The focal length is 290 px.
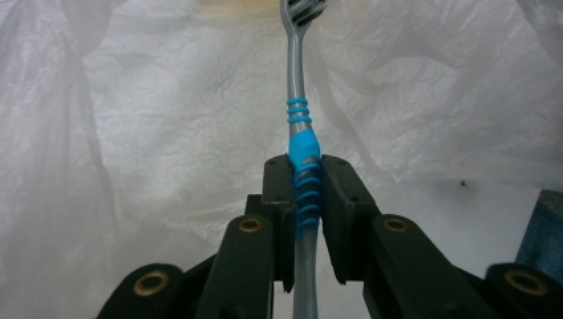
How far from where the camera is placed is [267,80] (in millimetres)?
213

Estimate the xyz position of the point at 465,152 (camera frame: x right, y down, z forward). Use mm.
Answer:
(131, -5, 202)

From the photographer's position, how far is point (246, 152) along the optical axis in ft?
0.641

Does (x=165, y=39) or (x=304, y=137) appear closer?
(x=304, y=137)

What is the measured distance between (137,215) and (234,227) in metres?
0.138

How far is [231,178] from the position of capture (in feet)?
0.619

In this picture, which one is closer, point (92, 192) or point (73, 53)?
point (92, 192)

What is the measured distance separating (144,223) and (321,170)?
0.134 m

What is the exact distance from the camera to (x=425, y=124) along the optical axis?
0.208 meters

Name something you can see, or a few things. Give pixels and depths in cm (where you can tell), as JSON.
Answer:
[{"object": "toothbrush", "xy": [296, 85], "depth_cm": 9.9}, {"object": "crumpled clear plastic bag", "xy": [166, 120]}]

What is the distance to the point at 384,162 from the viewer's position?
0.645ft

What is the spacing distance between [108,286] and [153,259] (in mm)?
28

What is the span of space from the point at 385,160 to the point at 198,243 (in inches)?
5.28

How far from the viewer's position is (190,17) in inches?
9.14

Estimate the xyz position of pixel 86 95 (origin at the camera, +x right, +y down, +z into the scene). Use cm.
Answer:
(-14.2, -4.7, 20.9)

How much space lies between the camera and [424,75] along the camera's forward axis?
0.220 meters

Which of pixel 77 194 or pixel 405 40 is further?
pixel 405 40

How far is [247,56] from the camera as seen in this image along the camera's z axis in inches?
8.55
